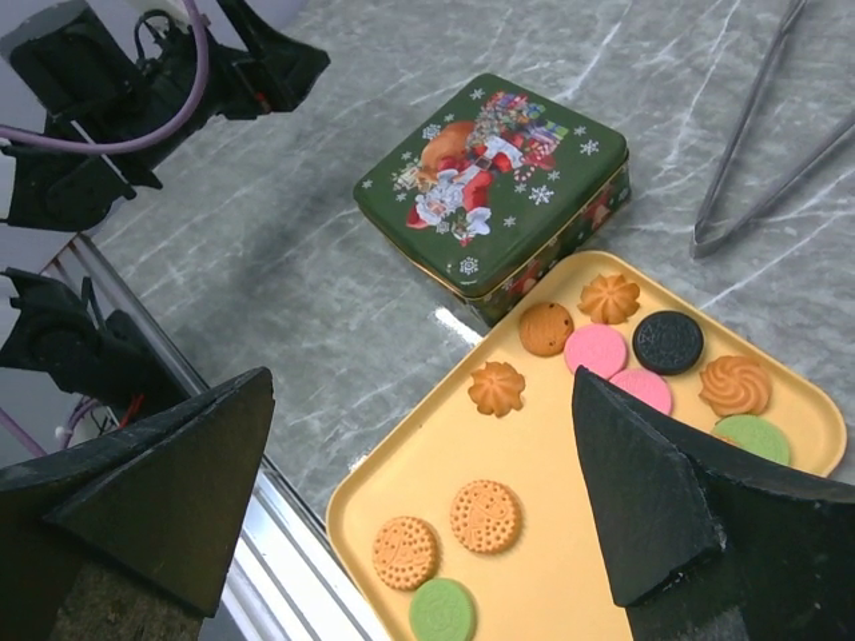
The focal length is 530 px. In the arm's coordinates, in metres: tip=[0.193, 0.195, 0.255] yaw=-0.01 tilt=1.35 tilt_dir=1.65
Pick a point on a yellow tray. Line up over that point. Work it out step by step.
Yellow tray: pixel (539, 590)
Going straight down, the gripper lands at: (569, 495)
Gap right in the image ≈ -0.025 m
Gap up in the image ≈ -0.058 m
Image right, in the arm's axes = (cos(yaw), sin(yaw)) = (cos(-0.01), sin(-0.01)) = (1.000, -0.010)
Image up, in the arm's axes = (-sin(yaw), cos(yaw)) = (0.010, 1.000)
Move = gap right * image right + gap up * image up = -0.025 * (1.000, -0.010) + (-0.058) * (0.010, 1.000) = (-0.026, -0.058) m
Goal = tip + move = (0.193, 0.195) + (-0.026, -0.058) = (0.167, 0.137) m
Length of the move = sqrt((-0.026)^2 + (-0.058)^2) = 0.064 m
Lined up before the move (within 0.02 m)? 0.064 >= 0.02, so no
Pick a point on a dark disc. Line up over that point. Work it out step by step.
Dark disc: pixel (669, 337)
Going straight down, the gripper lands at: (569, 495)
Gap right in the image ≈ 0.081 m
Gap up in the image ≈ 0.099 m
Image right, in the arm's axes = (cos(yaw), sin(yaw)) = (cos(-0.01), sin(-0.01)) = (1.000, -0.010)
Image up, in the arm's axes = (-sin(yaw), cos(yaw)) = (0.010, 1.000)
Move = gap right * image right + gap up * image up = 0.081 * (1.000, -0.010) + 0.099 * (0.010, 1.000) = (0.082, 0.098) m
Goal = tip + move = (0.193, 0.195) + (0.082, 0.098) = (0.275, 0.293) m
Length of the move = sqrt(0.082^2 + 0.098^2) = 0.128 m
Lined up before the move (within 0.02 m)? 0.128 >= 0.02, so no
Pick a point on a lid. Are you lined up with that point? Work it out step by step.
Lid: pixel (494, 172)
Going straight down, the gripper lands at: (569, 495)
Gap right in the image ≈ -0.022 m
Gap up in the image ≈ 0.234 m
Image right, in the arm's axes = (cos(yaw), sin(yaw)) = (cos(-0.01), sin(-0.01)) = (1.000, -0.010)
Image up, in the arm's axes = (-sin(yaw), cos(yaw)) = (0.010, 1.000)
Move = gap right * image right + gap up * image up = -0.022 * (1.000, -0.010) + 0.234 * (0.010, 1.000) = (-0.020, 0.234) m
Goal = tip + move = (0.193, 0.195) + (-0.020, 0.234) = (0.173, 0.429) m
Length of the move = sqrt((-0.020)^2 + 0.234^2) = 0.235 m
Lined up (within 0.02 m)? 0.235 >= 0.02, so no
